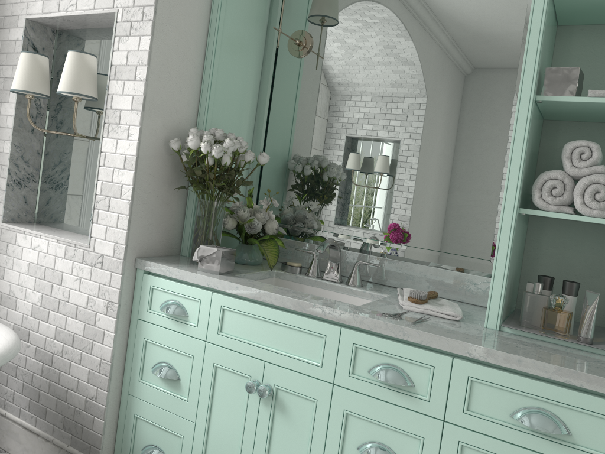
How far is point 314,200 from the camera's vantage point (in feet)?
9.13

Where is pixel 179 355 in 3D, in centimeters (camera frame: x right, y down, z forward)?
(-53, 65, 227)

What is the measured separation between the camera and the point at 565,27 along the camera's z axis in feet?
7.32

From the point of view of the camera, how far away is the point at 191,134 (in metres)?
2.35

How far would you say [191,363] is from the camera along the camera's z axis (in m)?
2.24

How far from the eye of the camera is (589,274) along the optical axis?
7.06ft

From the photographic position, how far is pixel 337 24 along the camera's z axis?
2.76m

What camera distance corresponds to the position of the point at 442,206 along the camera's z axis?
245 centimetres

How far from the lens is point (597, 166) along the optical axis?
1.82 metres

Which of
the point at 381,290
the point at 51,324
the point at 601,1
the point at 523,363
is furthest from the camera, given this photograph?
the point at 51,324

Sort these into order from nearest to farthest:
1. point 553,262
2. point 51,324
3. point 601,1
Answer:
point 601,1 < point 553,262 < point 51,324

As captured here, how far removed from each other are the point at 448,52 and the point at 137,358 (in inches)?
79.5

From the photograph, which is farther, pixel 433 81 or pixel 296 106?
pixel 296 106

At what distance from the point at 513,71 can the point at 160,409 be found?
2.16 meters

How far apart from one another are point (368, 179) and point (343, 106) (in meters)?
0.41

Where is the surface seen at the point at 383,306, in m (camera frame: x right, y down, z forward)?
(0.32, 0.40, 2.06)

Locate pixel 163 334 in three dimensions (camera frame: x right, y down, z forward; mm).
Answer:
(-614, 571, 2312)

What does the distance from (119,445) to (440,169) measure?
6.45ft

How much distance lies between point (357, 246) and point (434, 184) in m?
0.49

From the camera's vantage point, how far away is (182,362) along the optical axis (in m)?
2.26

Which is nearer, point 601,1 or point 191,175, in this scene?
point 601,1

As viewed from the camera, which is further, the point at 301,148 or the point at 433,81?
the point at 301,148

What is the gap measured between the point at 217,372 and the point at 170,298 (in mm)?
390
